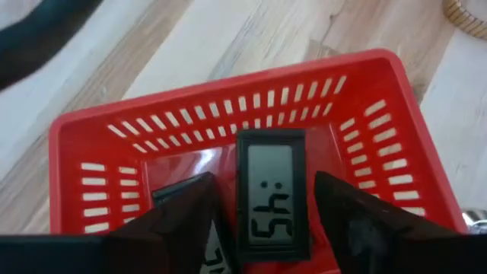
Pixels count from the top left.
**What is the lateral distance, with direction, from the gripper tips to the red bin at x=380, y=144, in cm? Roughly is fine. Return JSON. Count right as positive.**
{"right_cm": 6}

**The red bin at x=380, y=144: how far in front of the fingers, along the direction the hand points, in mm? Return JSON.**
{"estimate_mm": 17}

